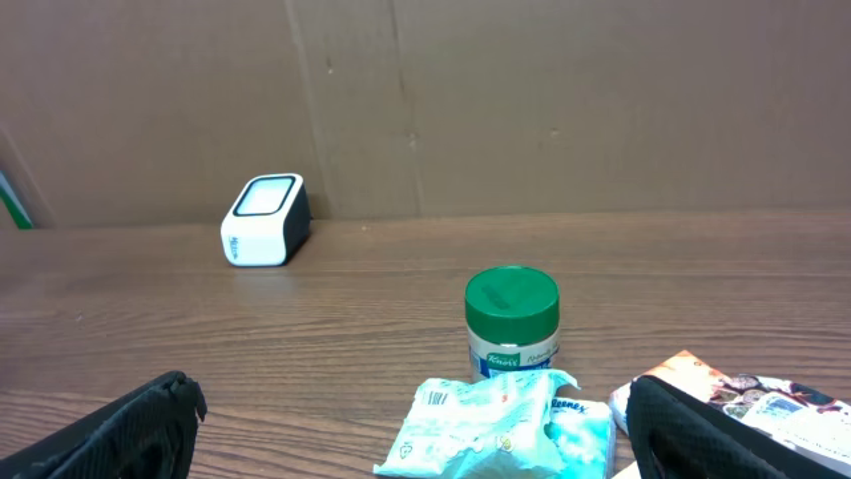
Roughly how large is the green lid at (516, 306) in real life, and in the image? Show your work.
True size ≈ 6.0 cm
Edge pixels: (466, 306), (557, 306)
Apparent size = 557 - 466 = 91 px
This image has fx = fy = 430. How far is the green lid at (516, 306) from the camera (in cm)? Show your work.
Distance = focal length × true size / apparent size = 430 × 6.0 / 91 = 28.4 cm
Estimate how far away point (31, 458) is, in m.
0.06
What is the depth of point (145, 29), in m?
0.62
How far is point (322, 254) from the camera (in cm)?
57.6
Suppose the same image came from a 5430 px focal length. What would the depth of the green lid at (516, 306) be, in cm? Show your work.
Distance = focal length × true size / apparent size = 5430 × 6.0 / 91 = 358.0 cm
